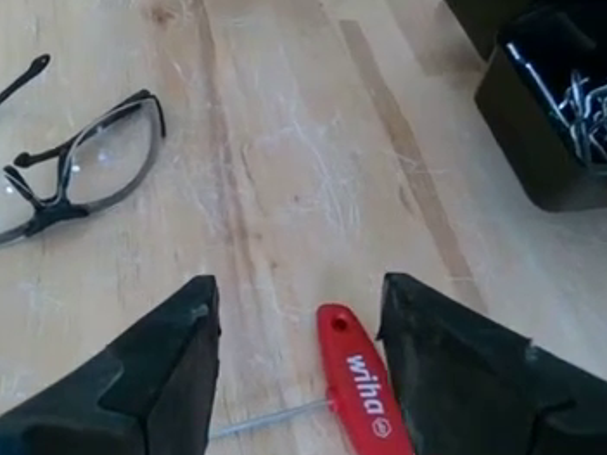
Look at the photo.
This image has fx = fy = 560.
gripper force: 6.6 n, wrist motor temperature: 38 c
In gripper coordinates, how is the red-handled key at (369, 393) offset from the fingertips?

3.7 centimeters to the right; 8.9 centimeters down; 8.3 centimeters forward

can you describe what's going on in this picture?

two dark gripper fingers reach in over a scratched light wood surface, with a red-handled wiha tool between them. a pair of clear glasses with dark frames lies on the left. at the top right there's a black container with some shiny metal pieces in it.

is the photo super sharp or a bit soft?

a bit soft

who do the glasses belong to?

can't tell from a photo

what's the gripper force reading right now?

6.6 n

